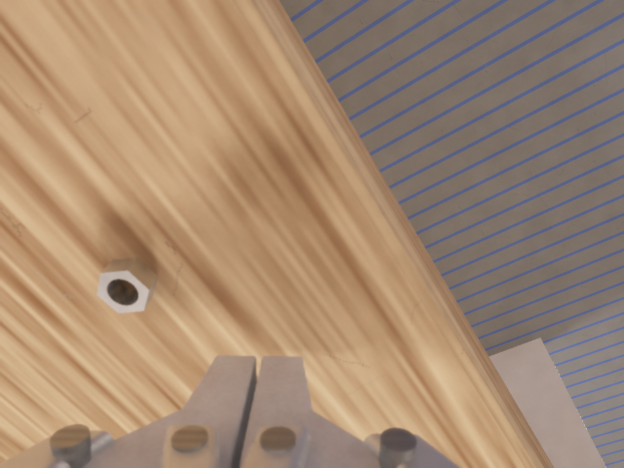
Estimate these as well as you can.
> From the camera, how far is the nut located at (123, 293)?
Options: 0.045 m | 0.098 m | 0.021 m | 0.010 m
0.098 m
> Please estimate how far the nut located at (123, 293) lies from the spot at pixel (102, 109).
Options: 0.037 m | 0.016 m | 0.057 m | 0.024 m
0.037 m
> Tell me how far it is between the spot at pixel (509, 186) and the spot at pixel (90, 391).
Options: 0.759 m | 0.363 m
0.759 m
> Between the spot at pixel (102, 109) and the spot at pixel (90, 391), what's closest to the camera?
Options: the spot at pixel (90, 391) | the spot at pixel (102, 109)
the spot at pixel (102, 109)
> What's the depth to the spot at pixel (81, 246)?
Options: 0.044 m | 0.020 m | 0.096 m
0.096 m
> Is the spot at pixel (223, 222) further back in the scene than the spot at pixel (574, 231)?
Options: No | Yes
No
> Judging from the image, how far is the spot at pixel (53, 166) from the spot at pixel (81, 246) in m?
0.017 m
